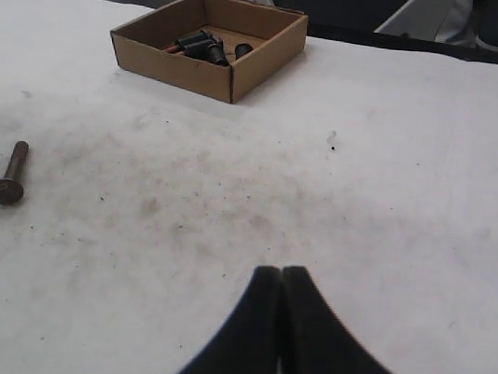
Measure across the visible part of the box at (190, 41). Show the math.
Physical size ≈ 18.3 cm
Edge pixels: (119, 26), (288, 63)
Size in pixels = √((288 - 119)² + (63 - 26)²) = 173 px
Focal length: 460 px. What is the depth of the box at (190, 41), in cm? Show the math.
Depth = focal length · physical size / size in pixels = 460 · 18.3 / 173 = 48.7 cm
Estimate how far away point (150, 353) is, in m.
0.243
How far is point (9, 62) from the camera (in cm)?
49.9
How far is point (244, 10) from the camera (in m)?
0.557
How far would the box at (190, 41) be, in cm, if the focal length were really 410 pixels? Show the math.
Depth = focal length · physical size / size in pixels = 410 · 18.3 / 173 = 43.4 cm
